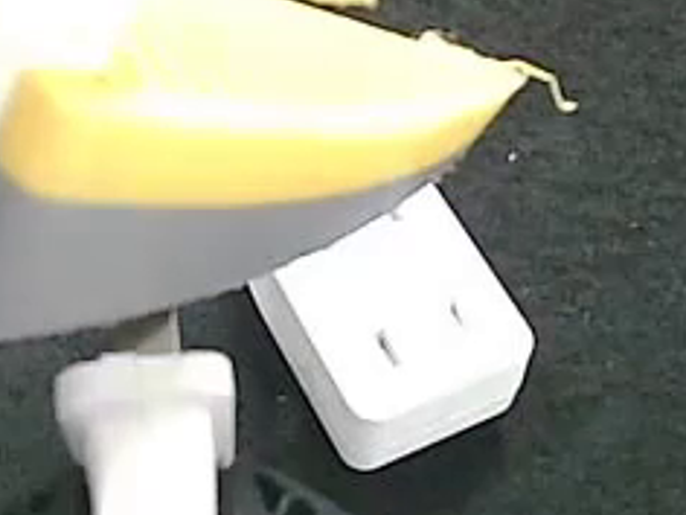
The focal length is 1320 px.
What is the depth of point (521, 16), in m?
0.239
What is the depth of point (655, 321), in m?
0.216
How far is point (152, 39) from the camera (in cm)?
9.9
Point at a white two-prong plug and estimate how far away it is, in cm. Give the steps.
Location: (408, 347)
Opposite edges: (303, 389), (499, 281)
Size in pixels = √((499 − 303)² + (389 − 281)²) = 224 px
Real size ≈ 3.3 cm
Distance from the camera = focal length × real size / size in pixels = 1320 × 3.3 / 224 = 19.4 cm
